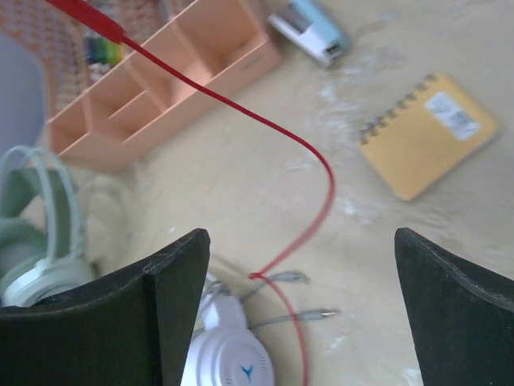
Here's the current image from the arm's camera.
With columns numbered from the left edge, is the column shift that would bring the yellow spiral notebook to the centre negative or positive? Negative
Seen from the camera, which direction should I sweep my arm to get from the yellow spiral notebook over to the blue-and-white stapler: right or left? Left
